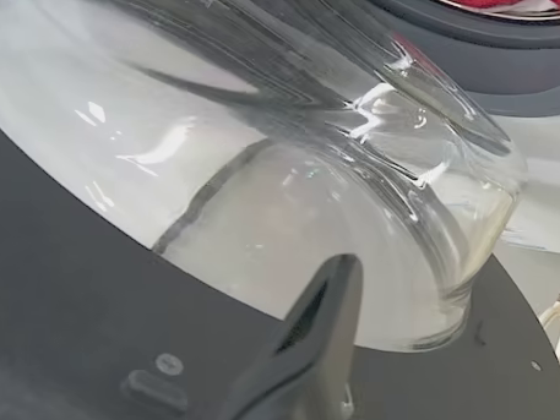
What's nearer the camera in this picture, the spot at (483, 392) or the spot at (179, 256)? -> the spot at (179, 256)
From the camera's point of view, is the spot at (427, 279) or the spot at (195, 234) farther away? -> the spot at (427, 279)
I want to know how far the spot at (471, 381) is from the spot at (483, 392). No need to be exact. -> 7mm
